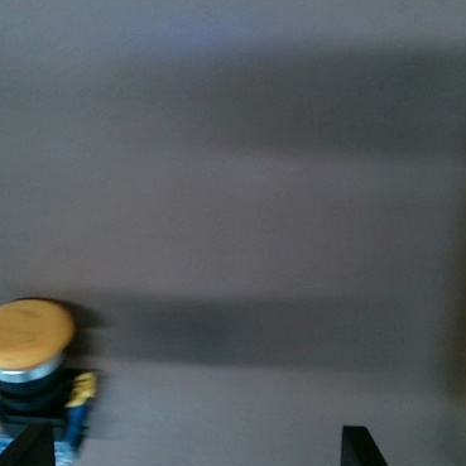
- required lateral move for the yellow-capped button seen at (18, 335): left
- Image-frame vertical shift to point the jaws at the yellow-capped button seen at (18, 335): up
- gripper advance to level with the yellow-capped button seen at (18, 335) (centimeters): 3
